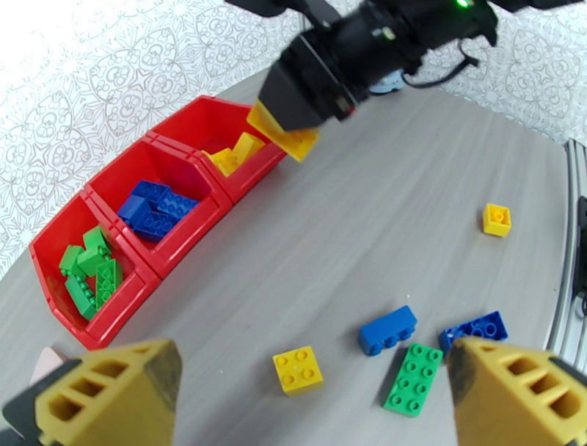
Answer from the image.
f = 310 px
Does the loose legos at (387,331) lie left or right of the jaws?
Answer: I'd say right.
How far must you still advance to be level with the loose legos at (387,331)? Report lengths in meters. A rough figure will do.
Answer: Approximately 0.11 m.
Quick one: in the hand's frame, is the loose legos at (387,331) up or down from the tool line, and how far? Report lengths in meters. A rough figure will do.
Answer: The gripper should go 0.11 m down.
